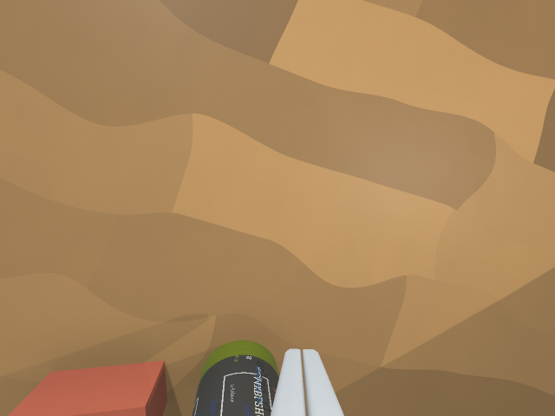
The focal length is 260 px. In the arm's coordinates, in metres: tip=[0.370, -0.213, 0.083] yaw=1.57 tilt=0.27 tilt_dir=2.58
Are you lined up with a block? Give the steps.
Block: at (100, 392)
Where the gripper would land: (281, 292)
Error right in the picture ≈ -0.108 m
Error up in the picture ≈ -0.044 m
Picture right, in the arm's axes = (cos(yaw), sin(yaw)) = (cos(1.57), sin(1.57)) = (0.001, 1.000)
Picture up, in the arm's axes = (-sin(yaw), cos(yaw)) = (-1.000, 0.001)
Move = error right * picture right + error up * picture up = -0.108 * (0.001, 1.000) + (-0.044) * (-1.000, 0.001) = (0.044, -0.108) m
Target = tip + move = (0.370, -0.213) + (0.044, -0.108) = (0.414, -0.321) m
Length of the move = sqrt(0.044^2 + (-0.108)^2) = 0.117 m
Lined up (within 0.02 m)? 0.117 >= 0.02, so no
